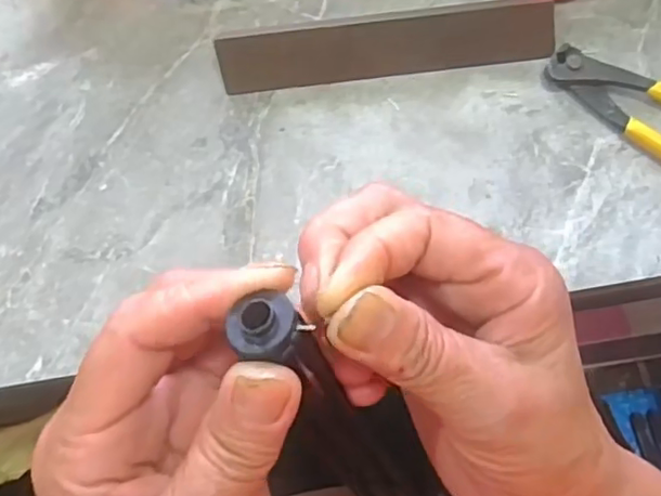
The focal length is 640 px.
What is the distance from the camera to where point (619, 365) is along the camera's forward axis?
1090 millimetres

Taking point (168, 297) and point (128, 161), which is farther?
point (128, 161)

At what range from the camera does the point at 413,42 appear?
15.71 inches

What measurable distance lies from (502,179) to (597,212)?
0.194 feet

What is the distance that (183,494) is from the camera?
18.2cm

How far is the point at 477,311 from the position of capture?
8.14 inches

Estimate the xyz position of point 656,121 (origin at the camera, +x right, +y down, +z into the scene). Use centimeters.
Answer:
(20.4, -7.9, 37.7)

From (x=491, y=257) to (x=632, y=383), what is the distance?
1.02m

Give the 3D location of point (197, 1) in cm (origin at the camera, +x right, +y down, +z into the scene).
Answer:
(-9.4, -17.6, 44.8)

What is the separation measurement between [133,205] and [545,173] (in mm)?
254

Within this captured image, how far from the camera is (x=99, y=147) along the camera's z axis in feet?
1.38

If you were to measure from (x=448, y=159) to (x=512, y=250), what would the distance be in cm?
19.4

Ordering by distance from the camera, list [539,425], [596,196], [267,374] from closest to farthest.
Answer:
[267,374] → [539,425] → [596,196]

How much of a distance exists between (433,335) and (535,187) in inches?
8.41

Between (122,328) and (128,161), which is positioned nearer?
(122,328)

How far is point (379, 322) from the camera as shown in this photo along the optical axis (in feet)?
0.60

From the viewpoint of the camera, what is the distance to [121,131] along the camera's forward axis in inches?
16.64

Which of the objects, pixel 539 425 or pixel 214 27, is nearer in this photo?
pixel 539 425

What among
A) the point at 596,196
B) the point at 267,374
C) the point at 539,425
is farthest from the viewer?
the point at 596,196

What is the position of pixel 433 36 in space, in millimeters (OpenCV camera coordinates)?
(67, -138, 398)

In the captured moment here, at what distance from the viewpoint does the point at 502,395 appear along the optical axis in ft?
0.62

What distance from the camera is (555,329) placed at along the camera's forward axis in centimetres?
20.1

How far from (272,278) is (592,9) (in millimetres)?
341
